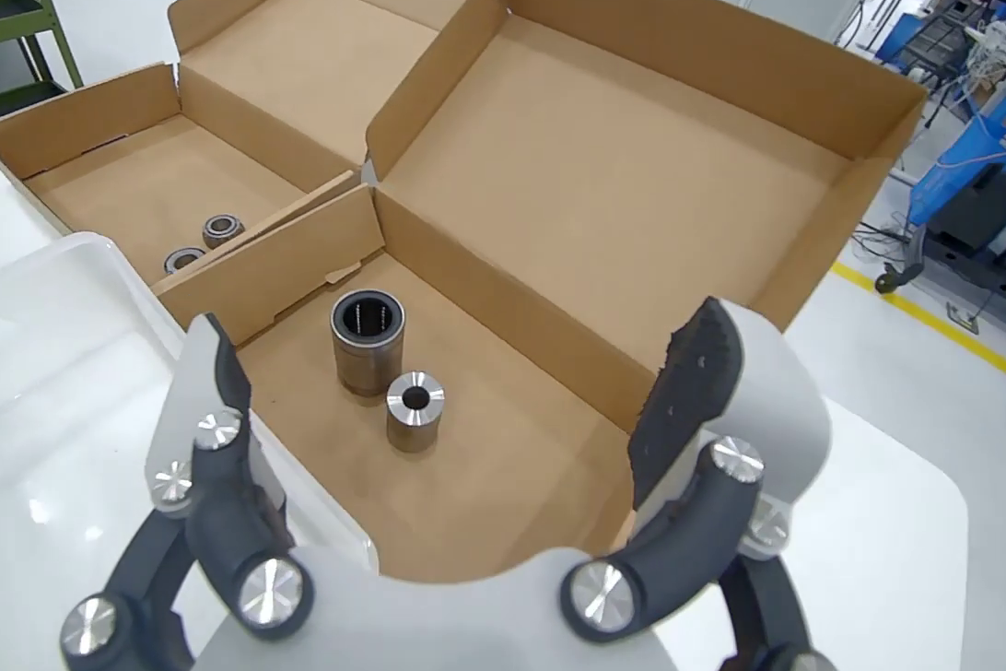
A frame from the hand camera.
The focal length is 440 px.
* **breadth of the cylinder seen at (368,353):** 2 in
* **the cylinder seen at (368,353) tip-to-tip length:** 3 in
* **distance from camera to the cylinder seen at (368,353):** 11 in
